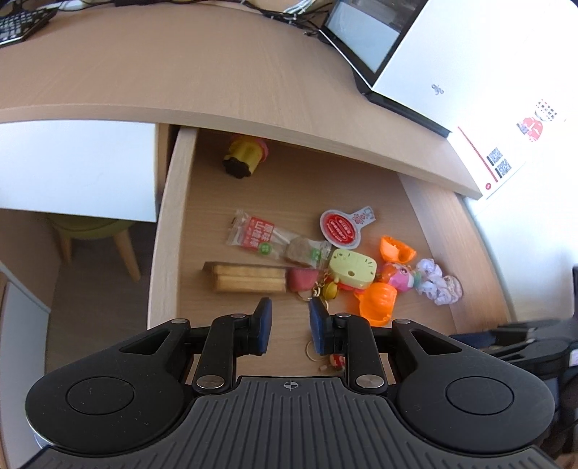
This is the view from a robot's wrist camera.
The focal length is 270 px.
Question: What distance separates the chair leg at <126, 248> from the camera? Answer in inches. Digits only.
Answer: 27.9

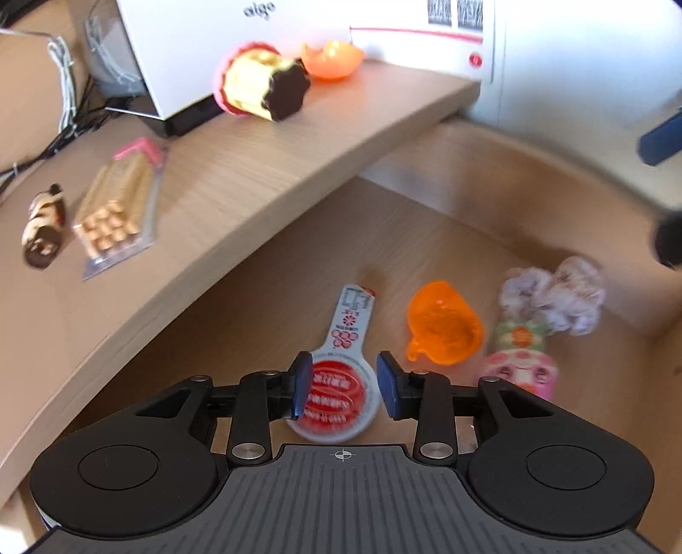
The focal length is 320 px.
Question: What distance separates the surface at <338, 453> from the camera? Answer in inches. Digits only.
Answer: 2.4

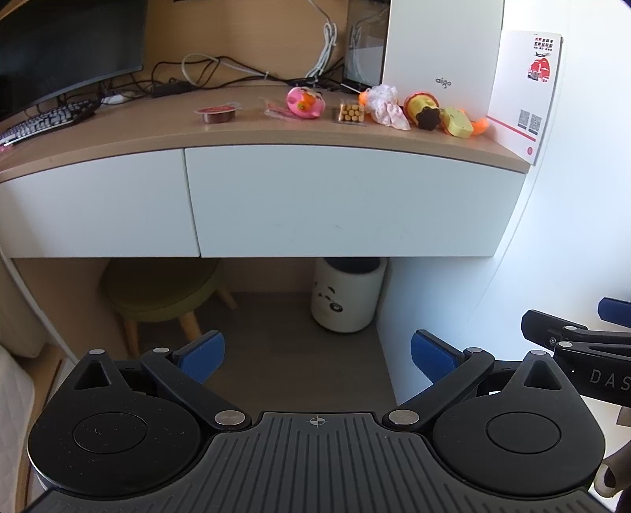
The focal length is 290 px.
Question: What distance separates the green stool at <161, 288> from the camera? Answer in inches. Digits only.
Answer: 28.6

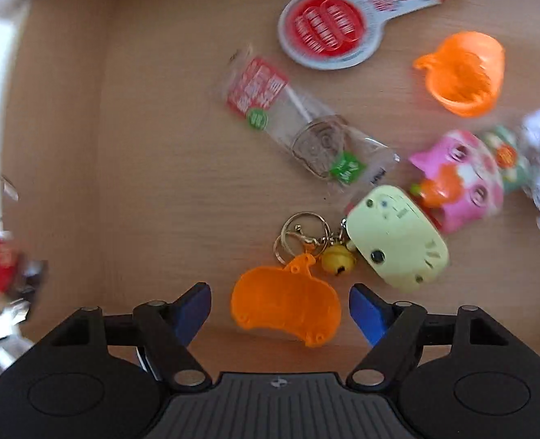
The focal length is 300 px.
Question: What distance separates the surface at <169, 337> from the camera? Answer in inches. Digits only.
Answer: 2.9

